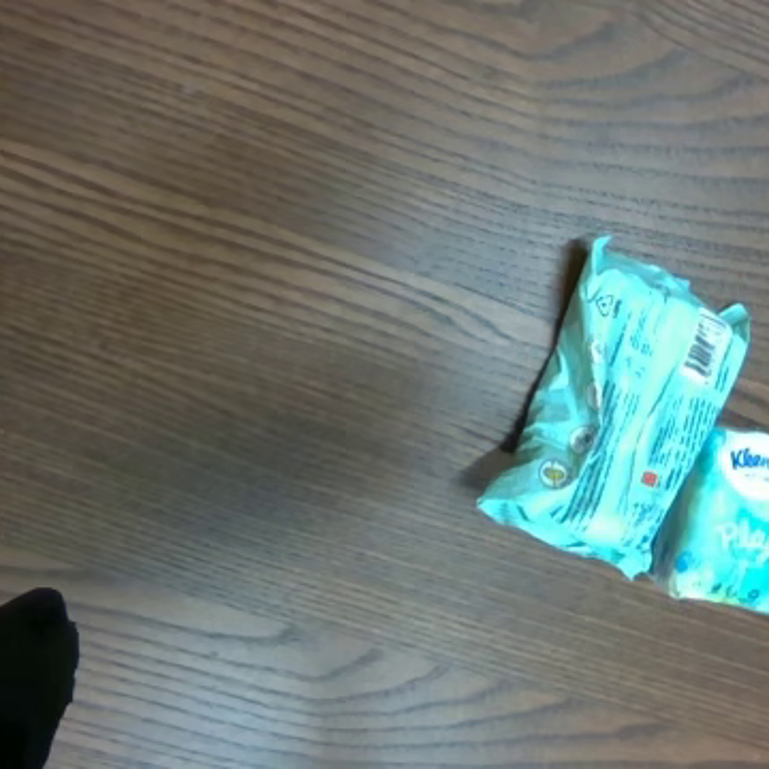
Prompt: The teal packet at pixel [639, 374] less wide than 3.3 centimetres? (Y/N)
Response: N

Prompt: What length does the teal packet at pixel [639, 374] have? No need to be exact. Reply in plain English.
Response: That's around 12 centimetres.

